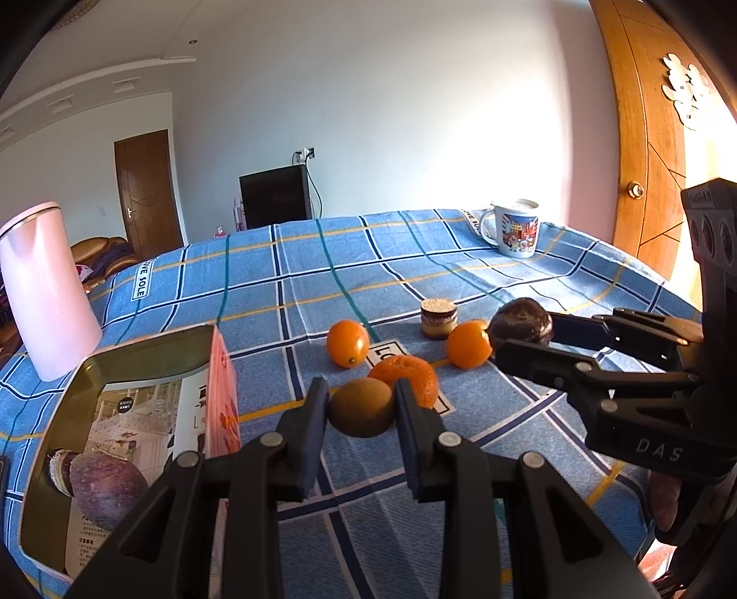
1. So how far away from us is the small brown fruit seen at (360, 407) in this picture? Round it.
around 0.10m
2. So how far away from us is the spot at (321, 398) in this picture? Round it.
around 0.10m
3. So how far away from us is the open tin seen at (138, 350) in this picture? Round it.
around 0.18m
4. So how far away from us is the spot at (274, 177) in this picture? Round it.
around 1.61m
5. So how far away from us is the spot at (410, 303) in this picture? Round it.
around 0.31m
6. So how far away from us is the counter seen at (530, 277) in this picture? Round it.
around 0.36m
